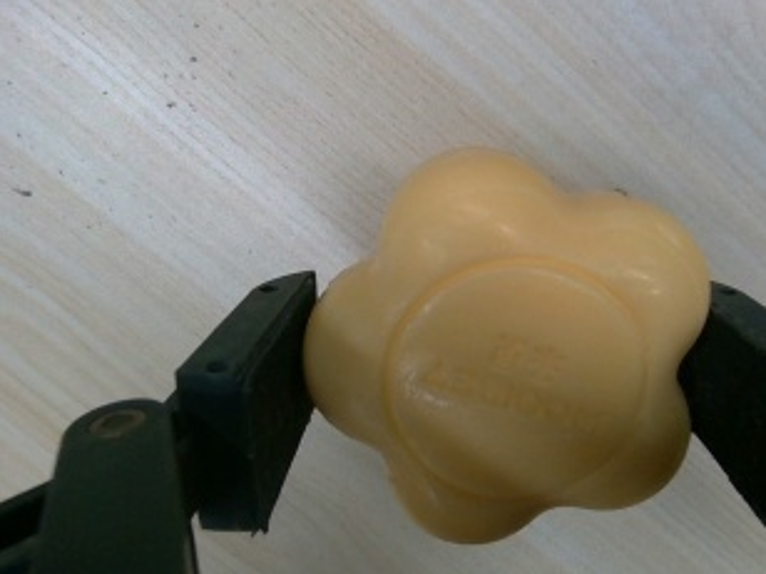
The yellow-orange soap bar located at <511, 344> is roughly 6 cm across.
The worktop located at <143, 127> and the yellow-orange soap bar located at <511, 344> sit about 11 cm from each other.
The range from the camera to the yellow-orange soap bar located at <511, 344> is 7 cm.
